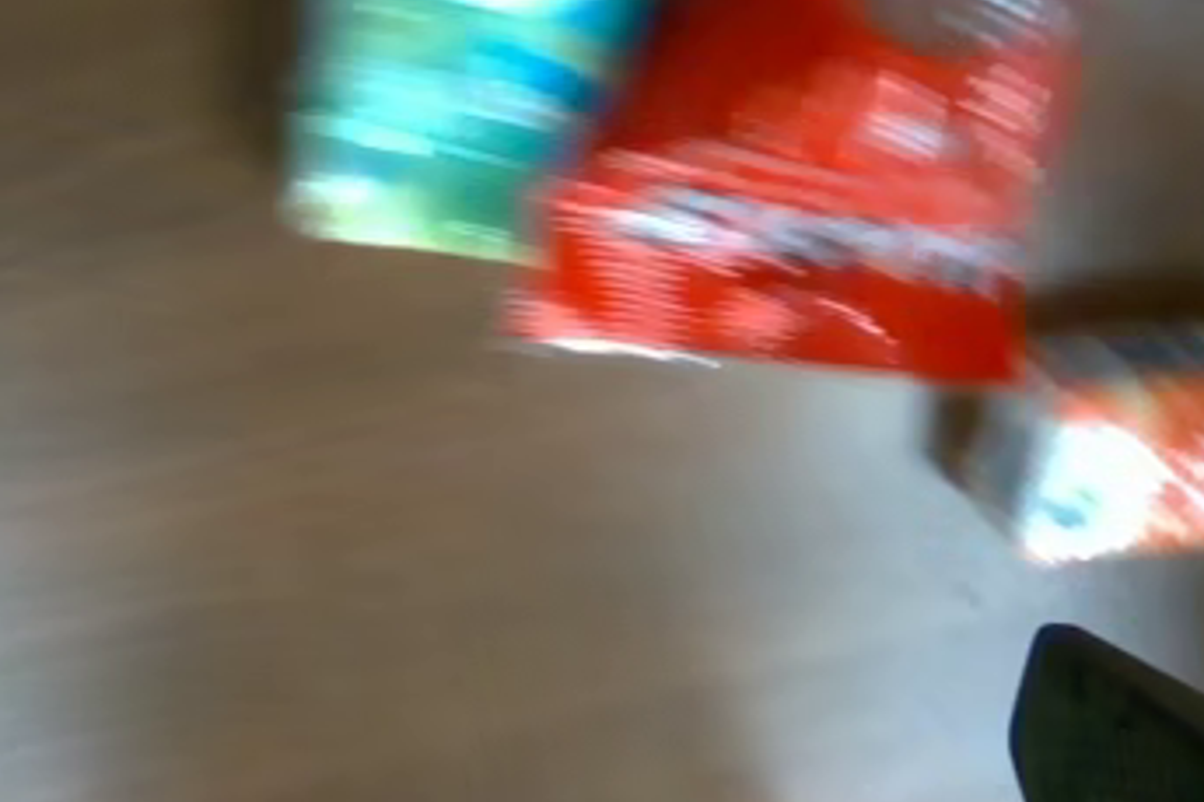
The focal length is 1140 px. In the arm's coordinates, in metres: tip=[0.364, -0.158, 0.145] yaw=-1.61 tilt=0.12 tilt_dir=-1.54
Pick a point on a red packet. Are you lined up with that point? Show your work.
Red packet: pixel (789, 208)
Spot straight below the gripper: (380, 180)
Error right in the picture ≈ 0.073 m
Error up in the picture ≈ -0.002 m
Picture right, in the arm's axes = (cos(yaw), sin(yaw)) = (cos(-1.61), sin(-1.61)) = (-0.039, -0.999)
Picture up, in the arm's axes = (-sin(yaw), cos(yaw)) = (0.999, -0.039)
Move = error right × picture right + error up × picture up = 0.073 × (-0.039, -0.999) + (-0.002) × (0.999, -0.039) = (-0.005, -0.073) m
Goal = tip + move = (0.364, -0.158) + (-0.005, -0.073) = (0.359, -0.231) m
Distance to move = √((-0.005)² + (-0.073)²) = 0.073 m
Lined up (within 0.02 m)? 0.073 ≥ 0.02, so no
